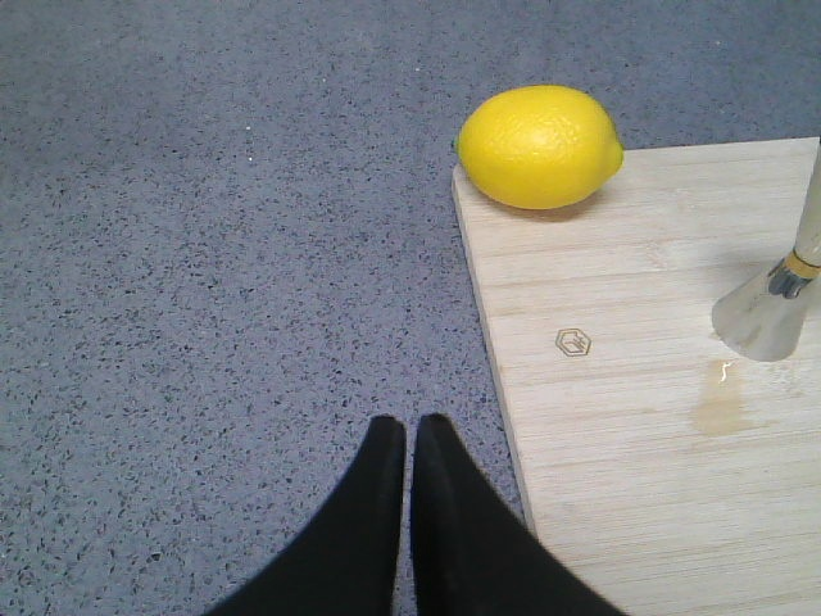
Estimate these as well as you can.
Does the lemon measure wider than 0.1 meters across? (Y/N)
N.
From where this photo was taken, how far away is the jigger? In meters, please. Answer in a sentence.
It's roughly 0.301 meters from the lens.
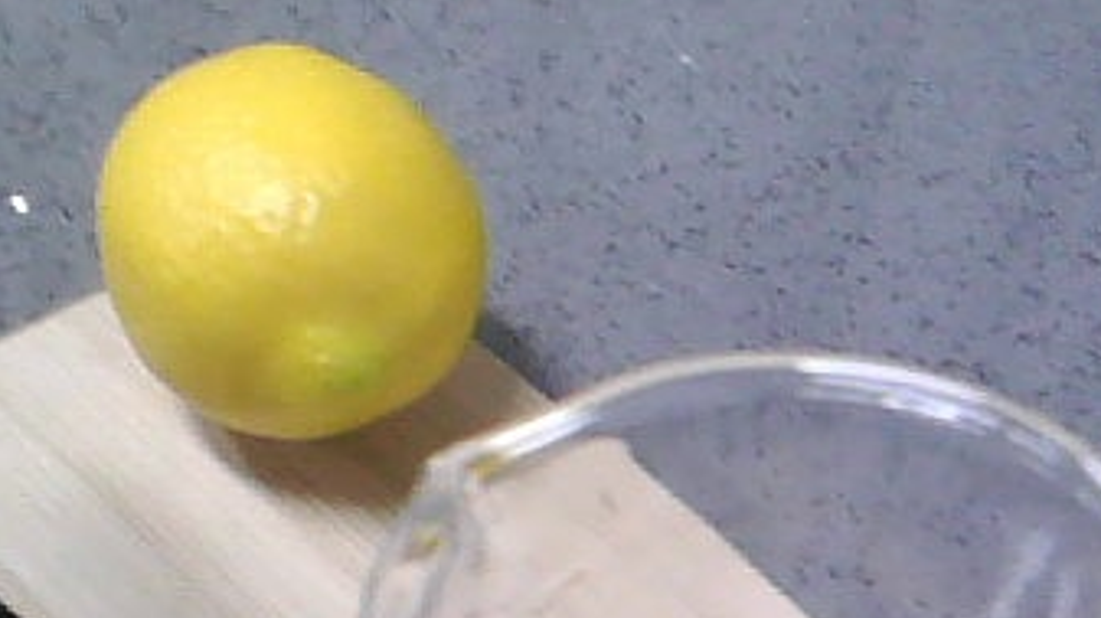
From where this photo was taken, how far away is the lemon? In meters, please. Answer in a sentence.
It's roughly 0.258 meters from the lens.
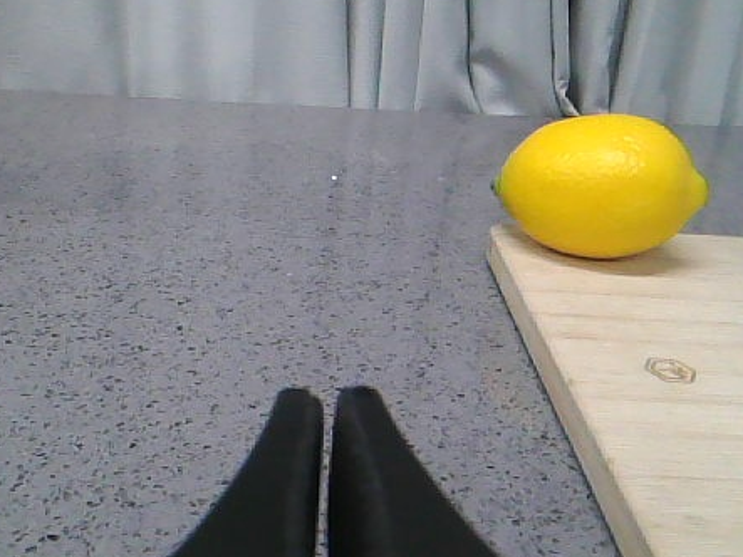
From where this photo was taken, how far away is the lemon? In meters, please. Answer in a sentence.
It's roughly 0.357 meters from the lens.
